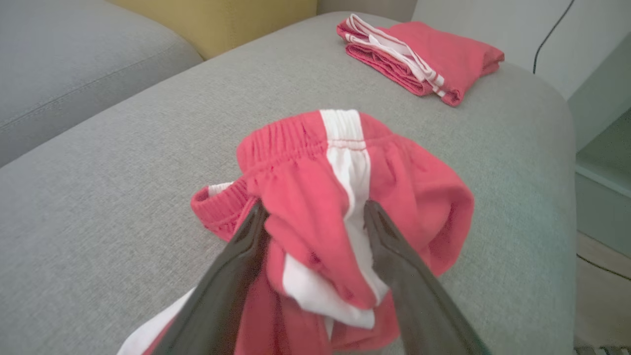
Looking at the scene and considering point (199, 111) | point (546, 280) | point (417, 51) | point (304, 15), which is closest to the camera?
point (546, 280)

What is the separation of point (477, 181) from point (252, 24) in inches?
19.17

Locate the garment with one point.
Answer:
(315,162)

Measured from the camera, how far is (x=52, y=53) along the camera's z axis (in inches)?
13.58

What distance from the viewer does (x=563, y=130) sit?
291 mm

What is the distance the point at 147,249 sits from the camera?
0.15m

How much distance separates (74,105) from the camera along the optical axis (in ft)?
1.09

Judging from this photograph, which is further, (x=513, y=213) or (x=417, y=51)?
(x=417, y=51)

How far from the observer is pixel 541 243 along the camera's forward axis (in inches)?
7.69

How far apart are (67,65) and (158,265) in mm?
409

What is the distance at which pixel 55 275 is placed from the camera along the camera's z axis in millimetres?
140

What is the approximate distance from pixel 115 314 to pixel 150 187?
8.9 centimetres

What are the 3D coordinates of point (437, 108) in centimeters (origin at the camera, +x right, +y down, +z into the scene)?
(14.0, -9.2, 27.3)

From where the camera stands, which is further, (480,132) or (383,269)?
(480,132)

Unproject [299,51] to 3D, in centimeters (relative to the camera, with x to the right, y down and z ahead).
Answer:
(-2.2, -19.2, 33.4)

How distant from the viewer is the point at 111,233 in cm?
15.7

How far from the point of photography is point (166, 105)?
0.25 metres

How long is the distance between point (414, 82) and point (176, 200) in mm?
281
